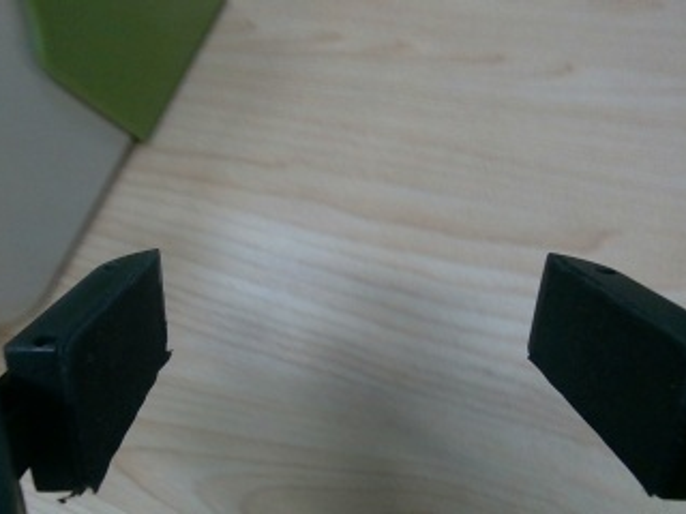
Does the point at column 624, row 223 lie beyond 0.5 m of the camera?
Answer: no
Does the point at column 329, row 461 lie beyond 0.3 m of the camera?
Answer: no
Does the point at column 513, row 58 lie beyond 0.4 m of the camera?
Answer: no
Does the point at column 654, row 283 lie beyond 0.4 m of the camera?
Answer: no
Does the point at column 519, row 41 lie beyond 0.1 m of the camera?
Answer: yes
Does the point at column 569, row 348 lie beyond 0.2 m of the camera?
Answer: no
